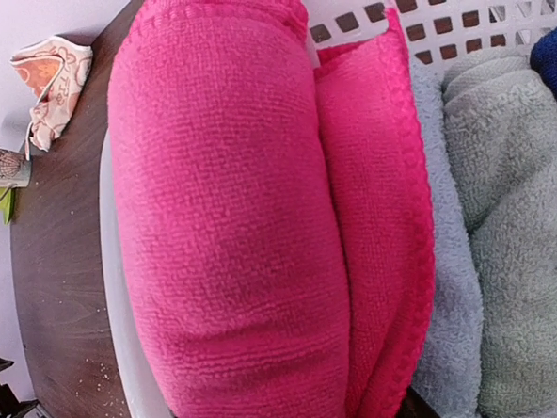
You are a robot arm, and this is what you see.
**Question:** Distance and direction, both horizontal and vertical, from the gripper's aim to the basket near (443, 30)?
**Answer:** Right: 48 mm; up: 113 mm.

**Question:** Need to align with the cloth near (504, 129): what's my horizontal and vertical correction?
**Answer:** Right: 61 mm; up: 81 mm.

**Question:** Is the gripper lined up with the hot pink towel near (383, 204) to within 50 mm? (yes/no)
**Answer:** No.

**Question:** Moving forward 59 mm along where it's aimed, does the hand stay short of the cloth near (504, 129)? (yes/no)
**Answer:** No.

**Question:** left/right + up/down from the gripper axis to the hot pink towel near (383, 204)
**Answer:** Right: 18 mm; up: 61 mm.

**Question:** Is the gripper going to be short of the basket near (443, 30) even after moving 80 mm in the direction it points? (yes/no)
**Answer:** No.

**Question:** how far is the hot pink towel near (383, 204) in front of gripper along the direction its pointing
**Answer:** 8 mm.

